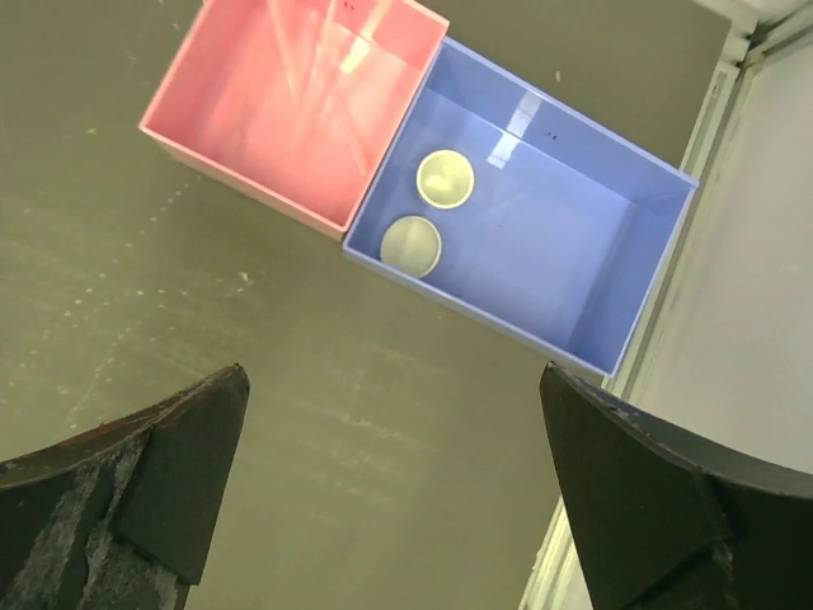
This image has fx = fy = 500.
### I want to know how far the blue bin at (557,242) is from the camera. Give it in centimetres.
Somewhere near 44.2 centimetres.

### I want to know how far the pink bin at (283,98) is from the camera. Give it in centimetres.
Somewhere near 40.1 centimetres.

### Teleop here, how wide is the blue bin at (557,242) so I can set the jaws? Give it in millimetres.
About 236 millimetres.

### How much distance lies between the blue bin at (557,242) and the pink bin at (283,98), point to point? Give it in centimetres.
About 26.2 centimetres.

